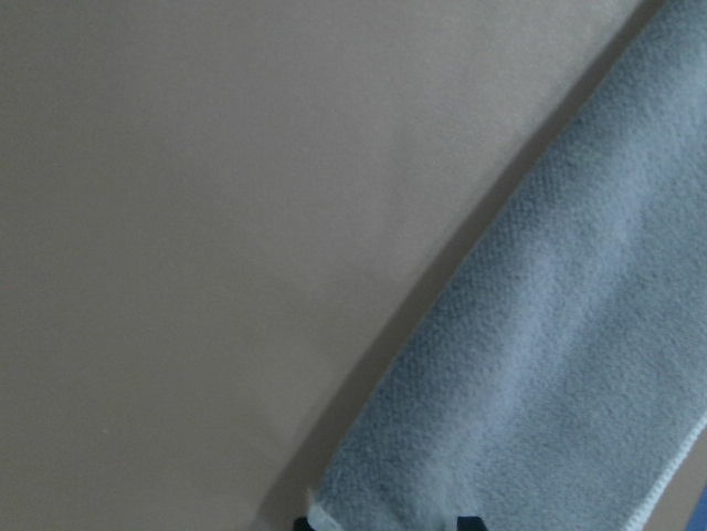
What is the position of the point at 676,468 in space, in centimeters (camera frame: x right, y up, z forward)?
(12.5, -7.7, 19.7)

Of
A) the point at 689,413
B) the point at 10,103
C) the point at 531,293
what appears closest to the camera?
the point at 10,103

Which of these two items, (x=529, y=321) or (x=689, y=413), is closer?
(x=529, y=321)

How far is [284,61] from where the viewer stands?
0.149 m

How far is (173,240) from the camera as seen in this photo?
0.478 feet

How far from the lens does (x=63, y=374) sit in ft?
0.464

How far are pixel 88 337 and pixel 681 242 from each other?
7.71 inches

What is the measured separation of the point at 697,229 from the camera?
183mm

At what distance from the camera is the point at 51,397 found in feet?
0.463

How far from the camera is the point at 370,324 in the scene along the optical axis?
0.161 meters

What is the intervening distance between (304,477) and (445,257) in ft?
0.270

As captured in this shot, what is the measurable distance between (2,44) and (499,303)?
0.509ft

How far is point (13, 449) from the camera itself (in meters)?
0.140

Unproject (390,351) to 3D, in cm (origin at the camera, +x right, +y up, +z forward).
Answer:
(1.2, -2.7, 16.3)

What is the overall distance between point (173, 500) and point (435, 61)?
6.08 inches

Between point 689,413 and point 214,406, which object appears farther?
point 689,413

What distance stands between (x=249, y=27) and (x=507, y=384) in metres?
0.133

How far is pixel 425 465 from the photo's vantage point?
158mm

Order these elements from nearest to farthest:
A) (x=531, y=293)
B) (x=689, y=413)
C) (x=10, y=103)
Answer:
(x=10, y=103), (x=531, y=293), (x=689, y=413)

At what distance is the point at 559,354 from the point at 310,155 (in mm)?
104

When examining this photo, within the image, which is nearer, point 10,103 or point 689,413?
point 10,103

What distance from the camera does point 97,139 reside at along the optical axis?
13.9 centimetres

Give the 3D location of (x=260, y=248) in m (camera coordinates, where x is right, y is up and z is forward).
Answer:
(-0.027, 0.006, 0.151)
